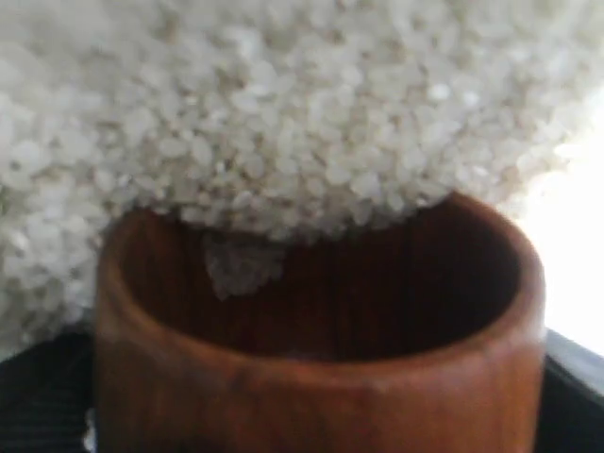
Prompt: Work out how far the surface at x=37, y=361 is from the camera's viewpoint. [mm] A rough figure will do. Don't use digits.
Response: seventy-six millimetres

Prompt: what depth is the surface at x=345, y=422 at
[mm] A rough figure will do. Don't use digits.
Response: fifty-nine millimetres

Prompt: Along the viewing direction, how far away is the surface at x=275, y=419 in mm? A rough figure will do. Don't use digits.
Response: fifty-nine millimetres

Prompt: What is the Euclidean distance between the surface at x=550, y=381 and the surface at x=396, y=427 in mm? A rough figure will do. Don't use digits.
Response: thirty-three millimetres

